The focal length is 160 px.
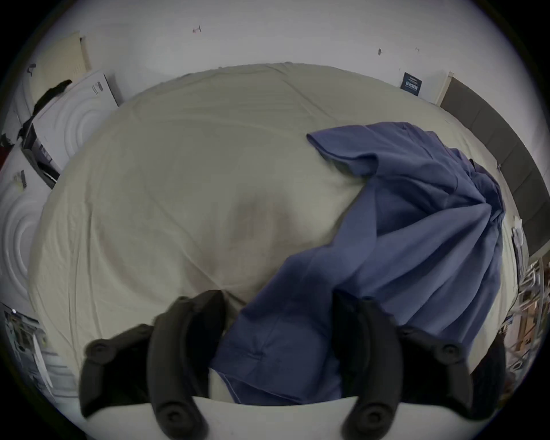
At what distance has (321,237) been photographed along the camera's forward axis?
0.371 feet

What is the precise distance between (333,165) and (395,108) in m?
0.356

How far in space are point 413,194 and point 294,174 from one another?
0.164m

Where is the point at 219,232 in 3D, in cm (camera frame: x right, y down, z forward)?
(-4.0, 0.8, 11.2)

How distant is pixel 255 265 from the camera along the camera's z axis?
0.104 m

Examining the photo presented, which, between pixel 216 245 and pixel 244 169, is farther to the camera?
pixel 244 169

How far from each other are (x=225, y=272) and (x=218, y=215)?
43 millimetres

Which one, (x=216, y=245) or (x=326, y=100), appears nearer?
(x=216, y=245)

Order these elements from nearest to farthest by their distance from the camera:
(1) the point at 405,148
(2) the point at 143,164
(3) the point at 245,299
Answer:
(3) the point at 245,299, (2) the point at 143,164, (1) the point at 405,148

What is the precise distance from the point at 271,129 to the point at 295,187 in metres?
0.087

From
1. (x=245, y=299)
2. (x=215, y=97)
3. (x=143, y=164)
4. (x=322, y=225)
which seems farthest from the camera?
(x=215, y=97)

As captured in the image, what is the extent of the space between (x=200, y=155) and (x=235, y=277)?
0.403ft

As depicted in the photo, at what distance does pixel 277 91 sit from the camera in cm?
23.3

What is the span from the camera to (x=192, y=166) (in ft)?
0.453

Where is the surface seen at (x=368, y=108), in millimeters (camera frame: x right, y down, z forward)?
(179, -214, 228)

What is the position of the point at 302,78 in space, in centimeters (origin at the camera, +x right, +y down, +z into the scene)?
(6.7, -35.6, 30.0)

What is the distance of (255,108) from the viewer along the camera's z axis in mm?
192

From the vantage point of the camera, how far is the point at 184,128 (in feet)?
0.562

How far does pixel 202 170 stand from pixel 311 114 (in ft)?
0.528

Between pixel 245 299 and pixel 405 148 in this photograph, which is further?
pixel 405 148

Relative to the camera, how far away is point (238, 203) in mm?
121

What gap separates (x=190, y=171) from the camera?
13.5cm

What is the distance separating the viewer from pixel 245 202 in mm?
122
